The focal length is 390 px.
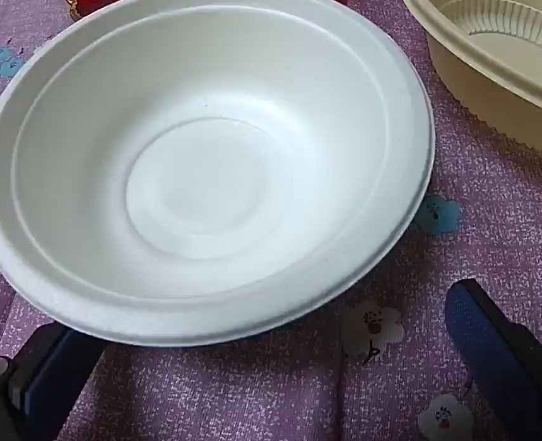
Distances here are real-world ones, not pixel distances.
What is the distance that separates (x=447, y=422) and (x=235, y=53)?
0.142m

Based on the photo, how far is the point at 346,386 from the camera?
100 mm

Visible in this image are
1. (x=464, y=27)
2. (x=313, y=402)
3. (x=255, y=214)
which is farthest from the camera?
(x=464, y=27)

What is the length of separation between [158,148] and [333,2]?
0.269 feet

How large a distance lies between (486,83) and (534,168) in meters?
0.046

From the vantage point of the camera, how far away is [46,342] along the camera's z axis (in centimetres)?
7.7

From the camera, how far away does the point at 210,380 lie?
0.101m

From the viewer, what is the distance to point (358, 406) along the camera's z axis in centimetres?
9.7

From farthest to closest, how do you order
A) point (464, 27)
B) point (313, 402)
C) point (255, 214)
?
point (464, 27)
point (255, 214)
point (313, 402)

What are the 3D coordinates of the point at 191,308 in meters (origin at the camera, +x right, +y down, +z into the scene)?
(-0.014, 0.016, 0.069)

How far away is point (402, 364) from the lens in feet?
0.334

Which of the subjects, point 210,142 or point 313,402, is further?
point 210,142

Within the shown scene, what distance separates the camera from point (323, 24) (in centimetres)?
11.7

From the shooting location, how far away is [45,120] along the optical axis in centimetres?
10.8

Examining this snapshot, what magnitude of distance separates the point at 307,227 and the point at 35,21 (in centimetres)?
22.7

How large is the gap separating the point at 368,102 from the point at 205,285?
0.070 m

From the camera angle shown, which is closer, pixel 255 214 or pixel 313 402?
pixel 313 402

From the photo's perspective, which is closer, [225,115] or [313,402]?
[313,402]

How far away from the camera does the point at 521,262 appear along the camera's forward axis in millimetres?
114

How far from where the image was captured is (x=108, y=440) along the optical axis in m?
0.091

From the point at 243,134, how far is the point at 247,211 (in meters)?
0.031

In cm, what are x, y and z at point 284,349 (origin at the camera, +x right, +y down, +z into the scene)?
(0.4, 3.6, 10.5)

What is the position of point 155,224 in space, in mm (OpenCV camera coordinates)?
(-38, 2, 124)
